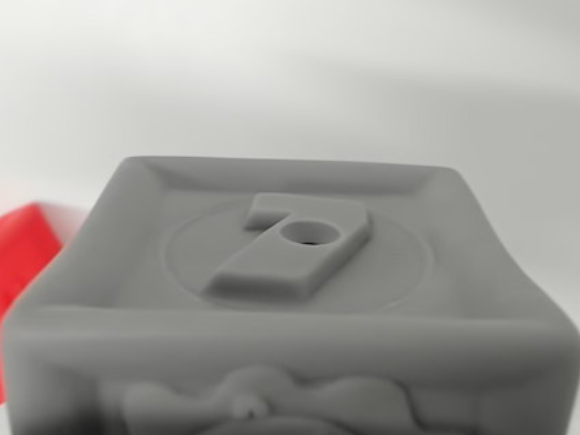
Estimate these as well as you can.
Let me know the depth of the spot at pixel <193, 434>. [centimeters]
7.3 cm.

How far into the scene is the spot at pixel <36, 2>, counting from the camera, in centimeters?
21.2 cm.

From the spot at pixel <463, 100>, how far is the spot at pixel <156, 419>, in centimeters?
17.3 cm.

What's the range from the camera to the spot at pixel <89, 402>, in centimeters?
7.2 cm.

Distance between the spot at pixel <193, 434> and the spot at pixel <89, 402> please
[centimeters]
1.1 cm.

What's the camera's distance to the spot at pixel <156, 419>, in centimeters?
7.2 cm.

